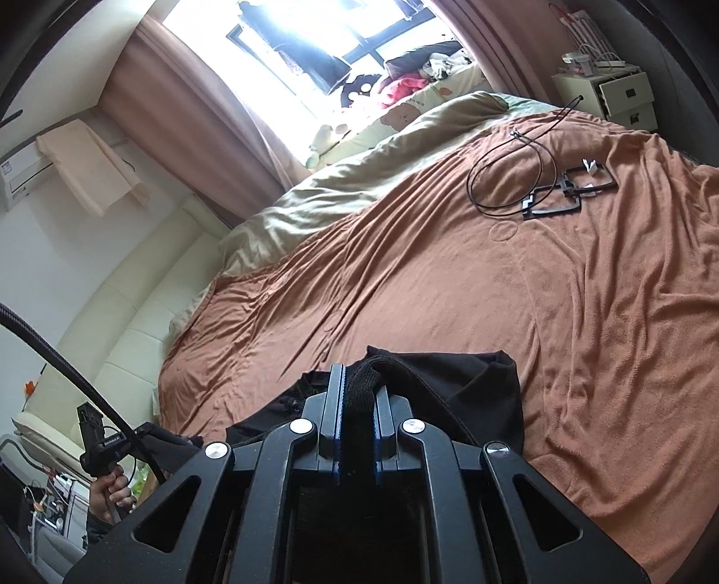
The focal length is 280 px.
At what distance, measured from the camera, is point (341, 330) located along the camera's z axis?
1.707 feet

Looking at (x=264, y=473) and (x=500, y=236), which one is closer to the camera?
(x=264, y=473)

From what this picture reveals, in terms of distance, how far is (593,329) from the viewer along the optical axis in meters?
0.224

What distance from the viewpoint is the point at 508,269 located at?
0.375 meters

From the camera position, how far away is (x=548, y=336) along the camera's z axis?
0.269 m

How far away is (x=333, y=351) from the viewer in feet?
1.641

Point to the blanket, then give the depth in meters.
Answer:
[450,279], 0.438 meters

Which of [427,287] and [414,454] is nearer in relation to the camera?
[414,454]

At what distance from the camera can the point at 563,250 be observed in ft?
1.043

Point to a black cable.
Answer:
(499, 180)

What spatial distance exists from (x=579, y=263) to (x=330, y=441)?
14.99 inches

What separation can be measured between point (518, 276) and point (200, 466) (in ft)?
1.347

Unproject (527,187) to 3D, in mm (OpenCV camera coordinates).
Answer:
(326, -216, 431)

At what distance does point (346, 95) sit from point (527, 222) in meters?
1.580

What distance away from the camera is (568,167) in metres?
0.370

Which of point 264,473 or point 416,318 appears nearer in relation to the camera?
point 264,473

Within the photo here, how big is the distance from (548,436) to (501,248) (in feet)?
0.982

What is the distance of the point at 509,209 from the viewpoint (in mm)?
442

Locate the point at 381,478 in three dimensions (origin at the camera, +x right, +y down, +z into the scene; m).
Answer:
(0.008, 0.051, 0.071)
